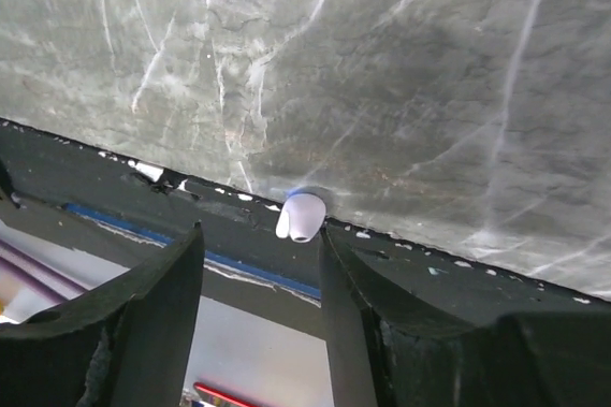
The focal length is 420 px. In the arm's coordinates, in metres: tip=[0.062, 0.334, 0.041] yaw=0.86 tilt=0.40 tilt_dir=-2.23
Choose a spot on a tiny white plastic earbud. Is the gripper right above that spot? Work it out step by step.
Tiny white plastic earbud: at (304, 211)
Where the gripper would land: (288, 183)
Offset right in the picture ≈ 0.010 m
Offset up in the picture ≈ -0.004 m
Picture right, in the arm's axes = (cos(yaw), sin(yaw)) = (cos(0.86), sin(0.86)) = (0.652, 0.758)
Picture up, in the arm's axes = (-sin(yaw), cos(yaw)) = (-0.758, 0.652)
Move = offset right * picture right + offset up * picture up = 0.010 * (0.652, 0.758) + (-0.004) * (-0.758, 0.652) = (0.010, 0.005) m
Goal = tip + move = (0.062, 0.334) + (0.010, 0.005) = (0.072, 0.339) m
Distance to move = sqrt(0.010^2 + 0.005^2) = 0.011 m
Lined up (within 0.02 m)? 0.011 < 0.02, so yes
